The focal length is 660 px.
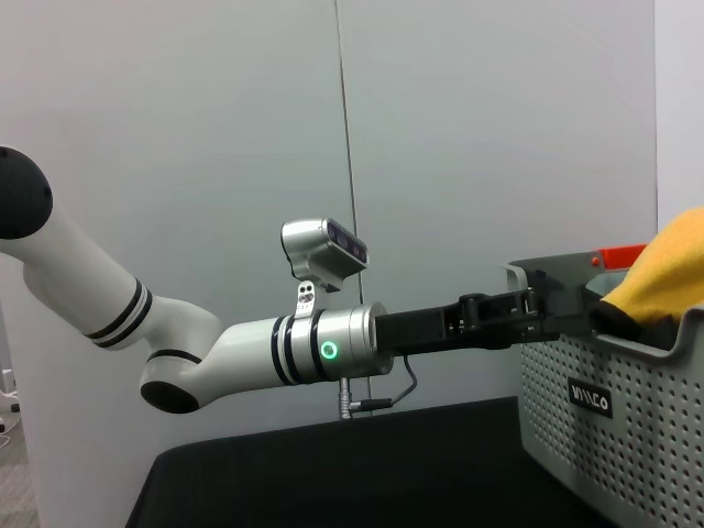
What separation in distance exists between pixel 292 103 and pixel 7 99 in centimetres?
31.7

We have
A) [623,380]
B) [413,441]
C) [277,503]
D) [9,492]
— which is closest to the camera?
[623,380]

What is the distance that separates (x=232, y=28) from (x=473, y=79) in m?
0.30

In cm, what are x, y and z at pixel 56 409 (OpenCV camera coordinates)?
(-36.1, 17.1, 80.1)

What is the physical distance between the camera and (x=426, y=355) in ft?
2.94

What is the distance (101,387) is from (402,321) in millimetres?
465

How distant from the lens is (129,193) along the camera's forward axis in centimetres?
79.1

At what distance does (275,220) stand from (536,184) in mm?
348

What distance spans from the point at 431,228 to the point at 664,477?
461mm

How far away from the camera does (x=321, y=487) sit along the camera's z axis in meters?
0.68

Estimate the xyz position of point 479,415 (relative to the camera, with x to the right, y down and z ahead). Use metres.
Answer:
(0.151, 0.189, 0.847)

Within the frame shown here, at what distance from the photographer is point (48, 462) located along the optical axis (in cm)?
80.8

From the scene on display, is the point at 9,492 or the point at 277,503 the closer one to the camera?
the point at 277,503

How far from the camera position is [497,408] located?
863 mm

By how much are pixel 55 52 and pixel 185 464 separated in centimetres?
48.4

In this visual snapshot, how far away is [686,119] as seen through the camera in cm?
84.0

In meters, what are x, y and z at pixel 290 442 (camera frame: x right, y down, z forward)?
(-0.082, 0.212, 0.801)

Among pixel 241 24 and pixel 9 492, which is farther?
pixel 9 492

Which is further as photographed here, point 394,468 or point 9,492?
point 9,492

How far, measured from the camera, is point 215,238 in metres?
0.82

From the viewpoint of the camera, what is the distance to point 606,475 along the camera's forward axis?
0.54 meters

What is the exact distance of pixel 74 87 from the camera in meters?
0.76

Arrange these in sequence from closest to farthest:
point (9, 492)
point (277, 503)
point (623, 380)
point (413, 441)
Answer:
point (623, 380) → point (277, 503) → point (413, 441) → point (9, 492)
